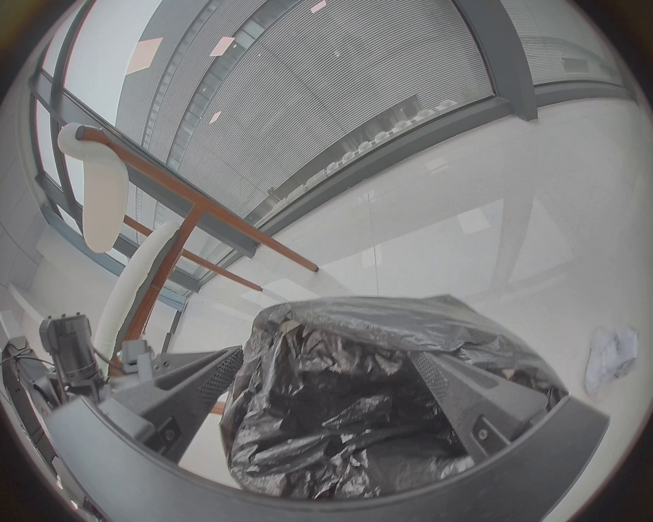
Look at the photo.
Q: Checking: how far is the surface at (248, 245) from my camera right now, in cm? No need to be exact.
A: approximately 104 cm
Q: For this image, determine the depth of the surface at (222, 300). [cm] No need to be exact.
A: approximately 109 cm
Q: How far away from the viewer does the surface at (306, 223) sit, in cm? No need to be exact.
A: approximately 80 cm
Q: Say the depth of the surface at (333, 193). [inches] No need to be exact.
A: approximately 30 in
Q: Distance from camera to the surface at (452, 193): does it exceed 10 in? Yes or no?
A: yes
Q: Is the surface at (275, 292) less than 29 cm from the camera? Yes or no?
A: no
